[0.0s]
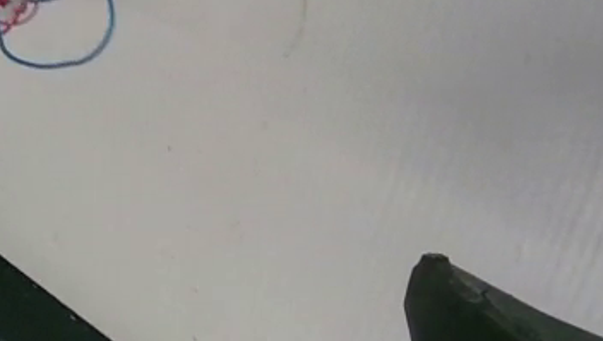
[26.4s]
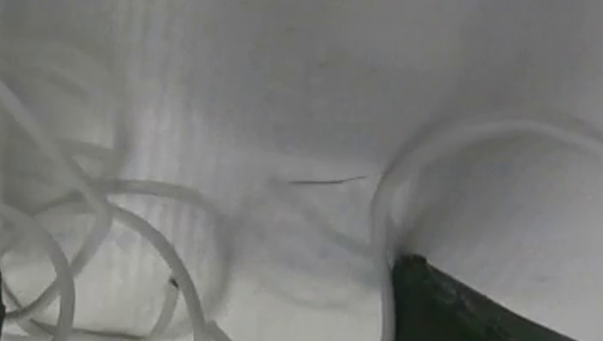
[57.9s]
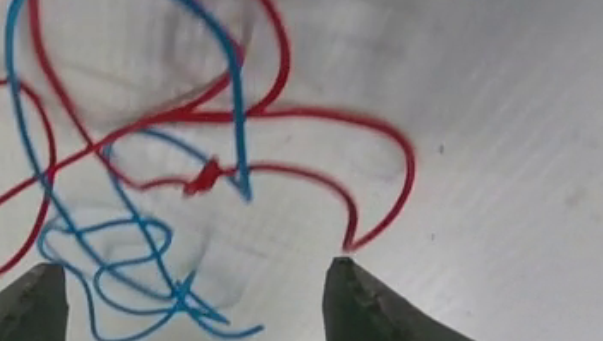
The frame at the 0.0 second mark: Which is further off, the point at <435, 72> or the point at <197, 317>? The point at <197, 317>.
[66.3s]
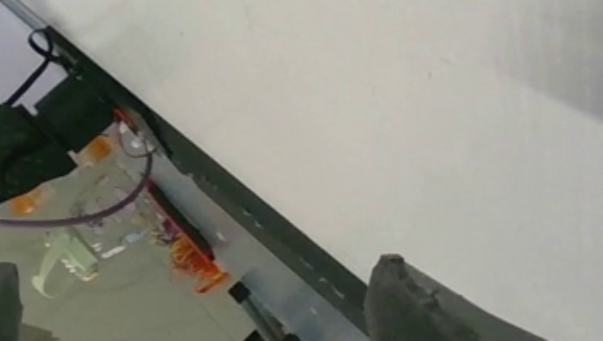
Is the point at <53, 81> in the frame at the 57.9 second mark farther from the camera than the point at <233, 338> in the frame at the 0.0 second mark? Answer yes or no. No.
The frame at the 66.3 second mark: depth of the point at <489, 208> 23.8 cm.
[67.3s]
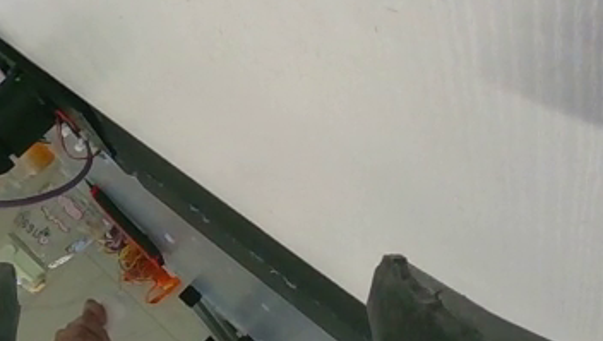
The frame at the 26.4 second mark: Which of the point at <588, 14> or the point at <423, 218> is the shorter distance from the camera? The point at <588, 14>.
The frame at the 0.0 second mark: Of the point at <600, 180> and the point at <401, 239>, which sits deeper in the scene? The point at <401, 239>.
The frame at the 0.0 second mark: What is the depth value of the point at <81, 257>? 43.1 cm.
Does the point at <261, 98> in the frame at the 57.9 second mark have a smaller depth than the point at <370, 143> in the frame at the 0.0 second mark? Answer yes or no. Yes.
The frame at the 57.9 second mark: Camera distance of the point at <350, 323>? 12.4 cm.
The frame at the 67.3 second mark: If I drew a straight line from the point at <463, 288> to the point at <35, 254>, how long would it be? 86.5 cm.
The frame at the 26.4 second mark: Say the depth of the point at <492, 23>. 11.3 cm.
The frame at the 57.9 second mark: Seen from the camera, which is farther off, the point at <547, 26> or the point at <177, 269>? The point at <177, 269>.
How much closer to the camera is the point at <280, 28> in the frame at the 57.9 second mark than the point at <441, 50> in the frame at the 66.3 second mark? 4.7 cm.
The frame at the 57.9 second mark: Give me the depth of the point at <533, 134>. 15.9 cm.
